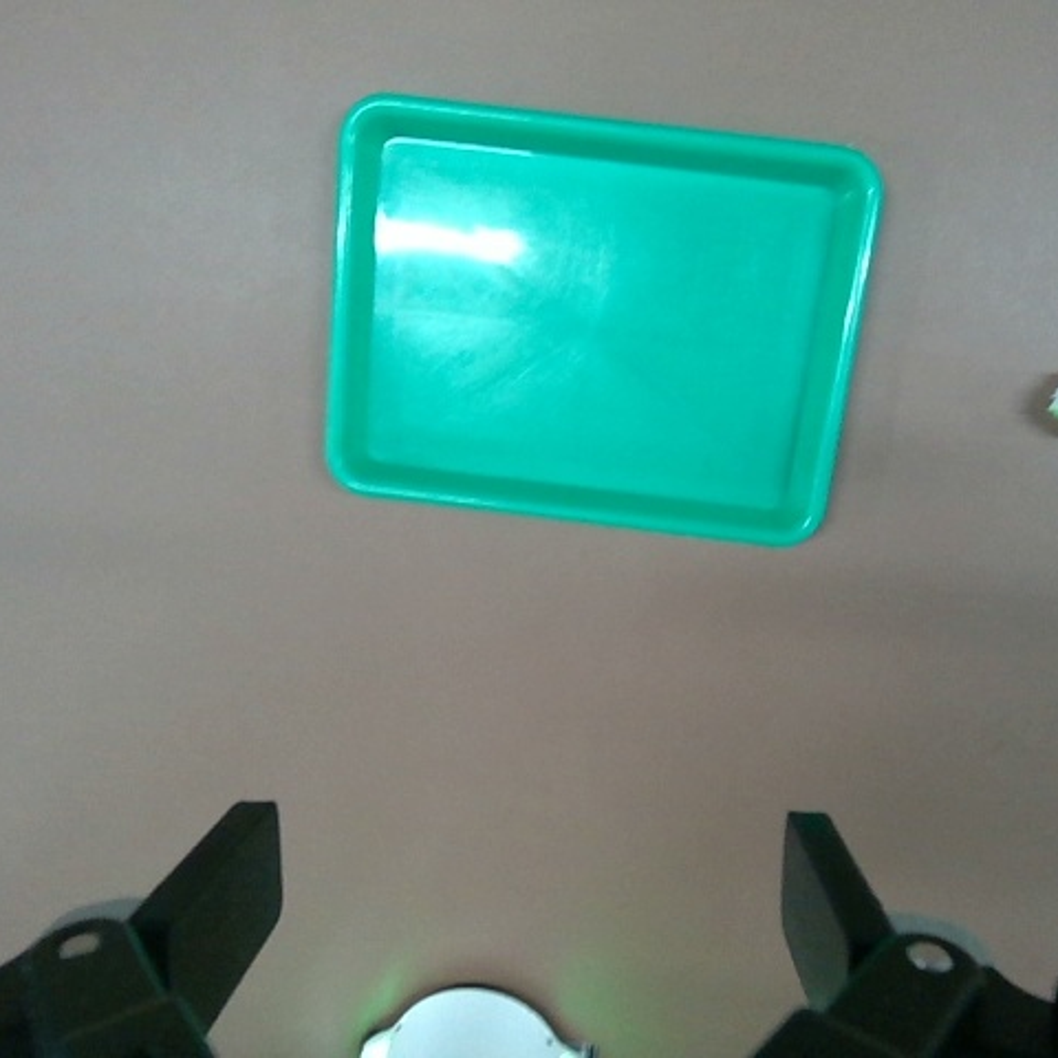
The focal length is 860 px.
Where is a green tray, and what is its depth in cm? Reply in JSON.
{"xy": [596, 318], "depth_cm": 56.9}
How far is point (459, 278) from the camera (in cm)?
56.5
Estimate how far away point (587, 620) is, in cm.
62.2
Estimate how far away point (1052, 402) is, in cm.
57.3
